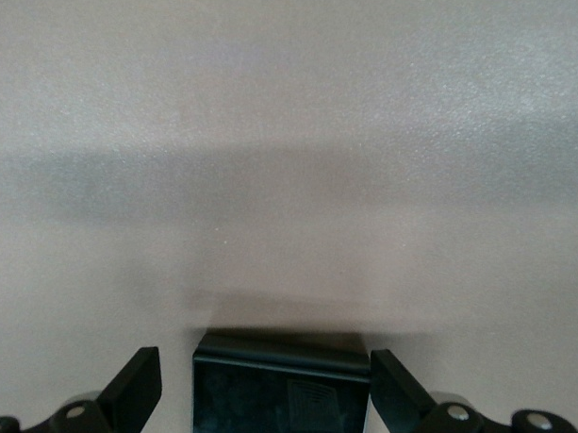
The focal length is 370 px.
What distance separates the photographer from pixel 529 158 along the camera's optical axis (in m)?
0.131

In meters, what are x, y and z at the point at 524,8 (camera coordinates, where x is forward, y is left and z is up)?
(0.122, -0.080, 0.070)

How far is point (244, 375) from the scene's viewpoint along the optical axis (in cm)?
14.1

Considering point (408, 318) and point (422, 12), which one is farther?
point (408, 318)

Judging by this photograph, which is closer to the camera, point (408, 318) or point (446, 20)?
point (446, 20)

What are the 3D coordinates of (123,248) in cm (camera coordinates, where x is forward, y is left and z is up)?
(15.4, 7.0, -1.4)

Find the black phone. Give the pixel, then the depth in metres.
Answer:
(282, 388), 0.140 metres

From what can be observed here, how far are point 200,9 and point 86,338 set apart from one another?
0.483ft

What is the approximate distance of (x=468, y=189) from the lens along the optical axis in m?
0.135

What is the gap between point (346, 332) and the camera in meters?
0.151

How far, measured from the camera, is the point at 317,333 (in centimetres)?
15.2

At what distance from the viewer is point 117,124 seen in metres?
0.144

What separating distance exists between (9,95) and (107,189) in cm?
5.3

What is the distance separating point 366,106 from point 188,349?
0.126 meters

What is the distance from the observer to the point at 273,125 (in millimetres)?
138

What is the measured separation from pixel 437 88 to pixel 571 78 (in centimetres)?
4.5

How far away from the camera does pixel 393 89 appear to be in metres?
0.131
